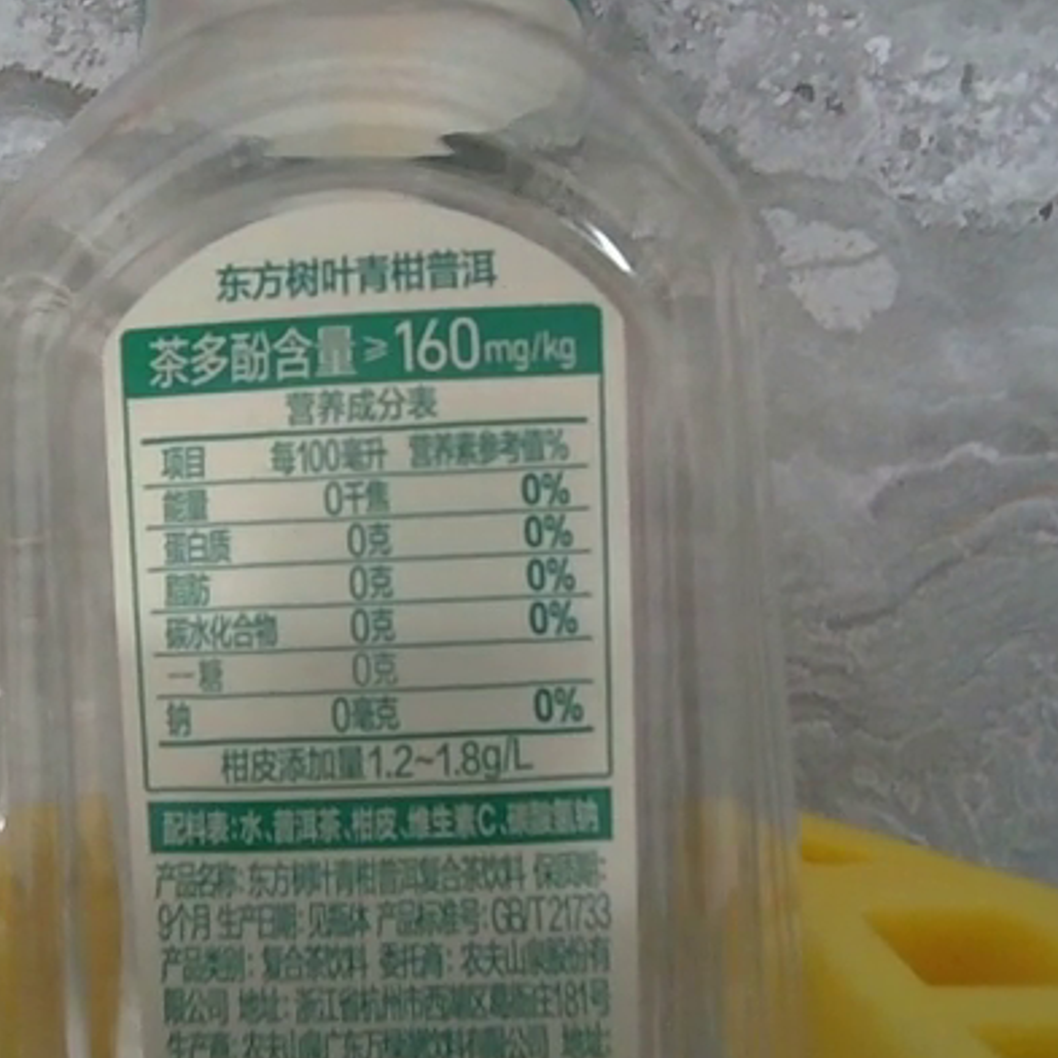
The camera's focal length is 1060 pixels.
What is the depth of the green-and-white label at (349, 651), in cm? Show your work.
Physical span ≈ 3.6 cm
Endpoints: (122, 657), (631, 645)
Apparent span = √((631 - 122)² + (657 - 645)²) = 509 px
Distance from the camera = focal length × physical span / apparent span = 1060 × 3.6 / 509 = 7.5 cm
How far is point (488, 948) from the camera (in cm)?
7.2
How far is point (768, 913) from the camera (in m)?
0.075
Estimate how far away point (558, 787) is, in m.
0.072
